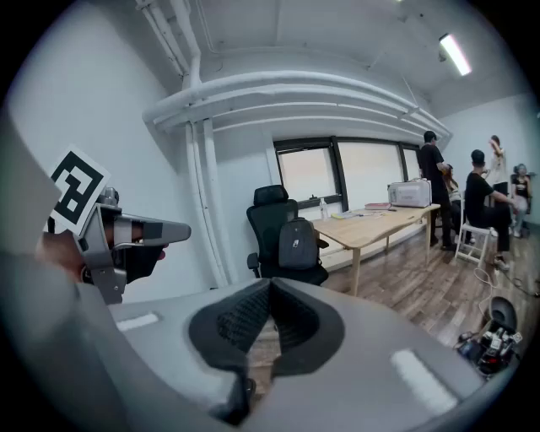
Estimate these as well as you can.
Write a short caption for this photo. Wide-angle gripper view of a workroom
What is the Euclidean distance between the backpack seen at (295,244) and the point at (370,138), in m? 2.27 m
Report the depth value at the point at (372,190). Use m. 1.80 m
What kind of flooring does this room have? The room has a brown, wood-look plank floor.
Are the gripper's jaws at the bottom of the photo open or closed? Open, with a gap between them
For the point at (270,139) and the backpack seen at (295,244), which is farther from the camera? the point at (270,139)
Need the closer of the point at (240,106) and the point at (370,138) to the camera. the point at (240,106)
